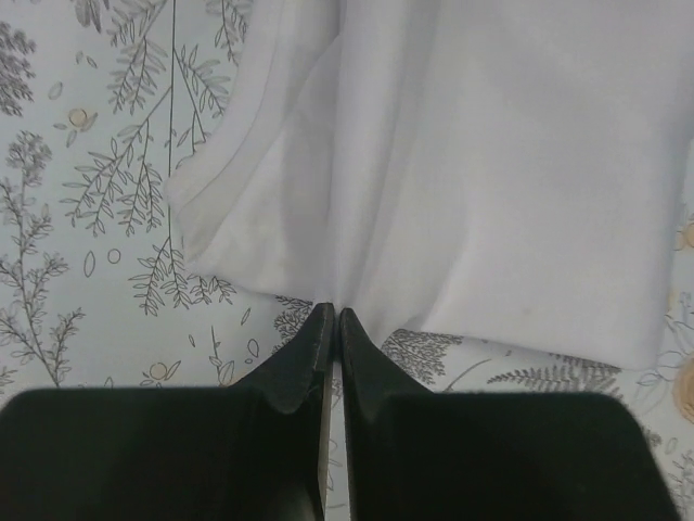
(1) Quick one: depth of the point at column 438, row 325? Measure in centimetres.
Solution: 19.2 cm
(2) Distance from the point at column 691, row 339 to the point at column 261, row 169? Measure in centimetres.
Solution: 23.1 cm
(3) Is the point at column 691, row 339 further away from the camera than the point at column 261, row 169? (yes/no)
Solution: yes
